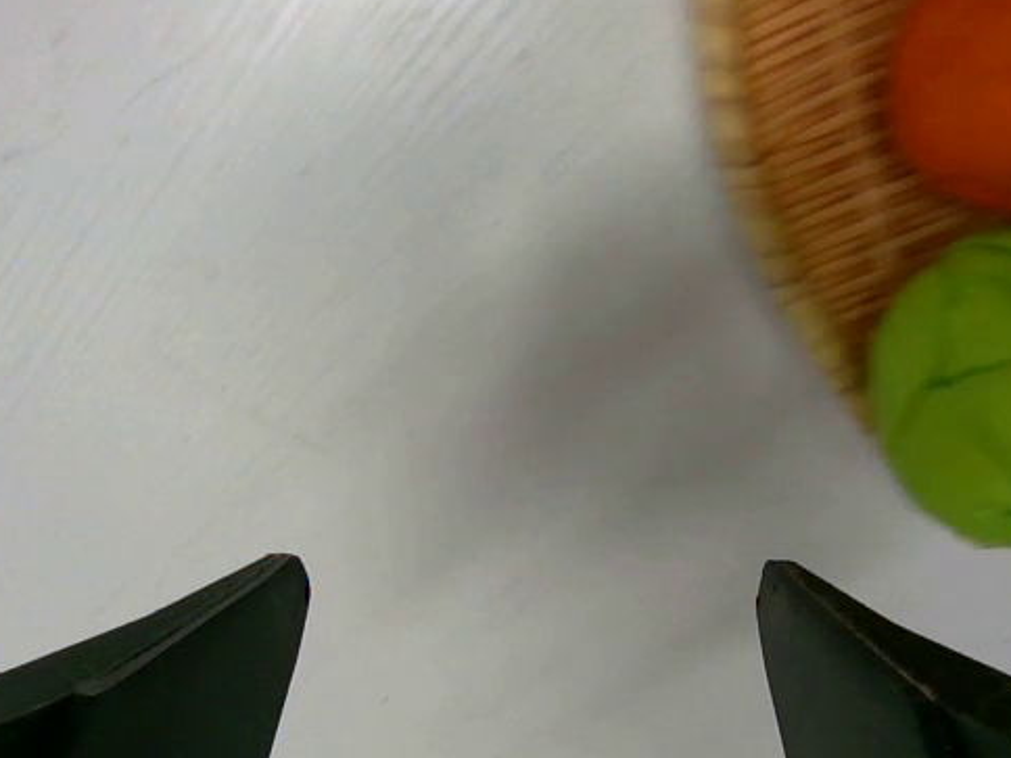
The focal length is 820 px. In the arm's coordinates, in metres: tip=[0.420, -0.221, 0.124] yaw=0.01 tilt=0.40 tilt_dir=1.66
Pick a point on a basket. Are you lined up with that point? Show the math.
Basket: at (844, 220)
Spot straight below the gripper: (554, 374)
Error right in the picture ≈ 0.072 m
Error up in the picture ≈ 0.048 m
Picture right, in the arm's axes = (cos(yaw), sin(yaw)) = (cos(0.01), sin(0.01)) = (1.000, 0.010)
Picture up, in the arm's axes = (-sin(yaw), cos(yaw)) = (-0.010, 1.000)
Move = error right * picture right + error up * picture up = 0.072 * (1.000, 0.010) + 0.048 * (-0.010, 1.000) = (0.072, 0.049) m
New position = tip + move = (0.420, -0.221) + (0.072, 0.049) = (0.492, -0.172) m
Distance to move = sqrt(0.072^2 + 0.049^2) = 0.087 m
Lined up (within 0.02 m)? 0.087 >= 0.02, so no
